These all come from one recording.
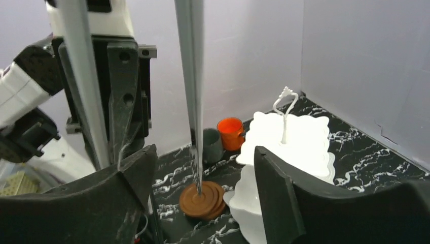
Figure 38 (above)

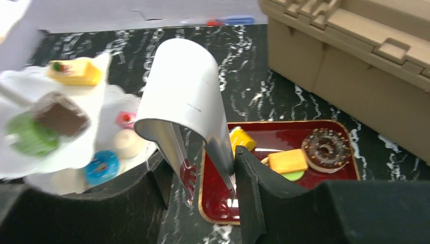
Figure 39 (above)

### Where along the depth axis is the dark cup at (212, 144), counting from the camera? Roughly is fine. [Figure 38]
702 mm

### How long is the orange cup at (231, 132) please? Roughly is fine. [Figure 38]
119 mm

